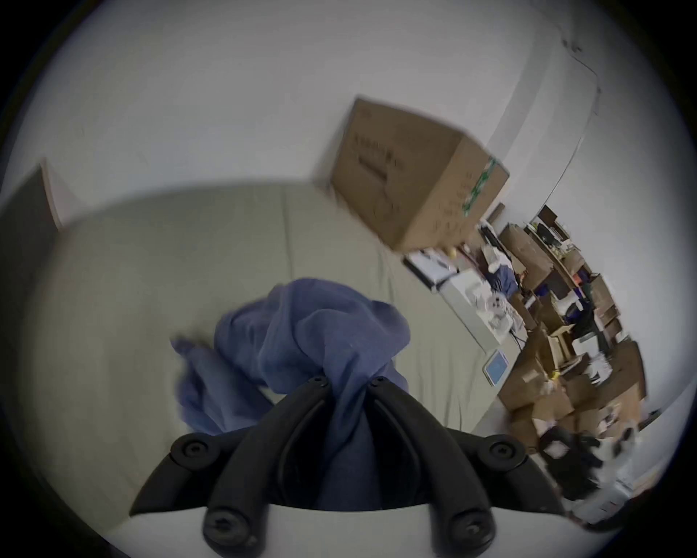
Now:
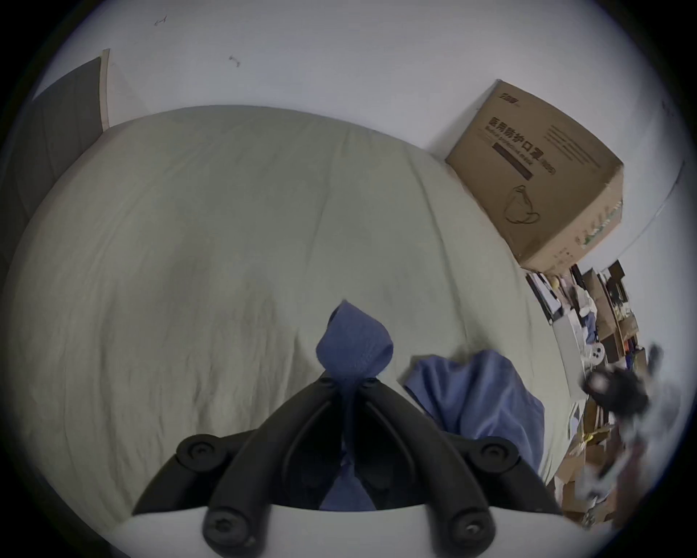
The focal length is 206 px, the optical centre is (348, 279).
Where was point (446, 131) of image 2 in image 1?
[322, 156]
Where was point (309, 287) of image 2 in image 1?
[200, 315]
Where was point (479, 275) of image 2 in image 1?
[326, 278]
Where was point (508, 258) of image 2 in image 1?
[375, 250]
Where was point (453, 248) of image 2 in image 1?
[302, 265]
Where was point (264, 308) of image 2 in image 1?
[181, 329]
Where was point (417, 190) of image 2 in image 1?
[280, 227]
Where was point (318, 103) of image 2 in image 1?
[211, 169]
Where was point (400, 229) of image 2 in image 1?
[256, 266]
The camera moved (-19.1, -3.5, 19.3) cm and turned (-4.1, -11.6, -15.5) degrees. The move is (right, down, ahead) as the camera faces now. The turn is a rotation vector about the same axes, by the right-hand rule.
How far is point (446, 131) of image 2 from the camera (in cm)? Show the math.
Match in image 1: (322, 156)
Lens distortion: too large to triangulate
Depth by eye ~ 66.5 cm
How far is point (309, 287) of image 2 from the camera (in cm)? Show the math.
Match in image 1: (200, 315)
Lens distortion: too large to triangulate
Depth by eye ~ 21.0 cm
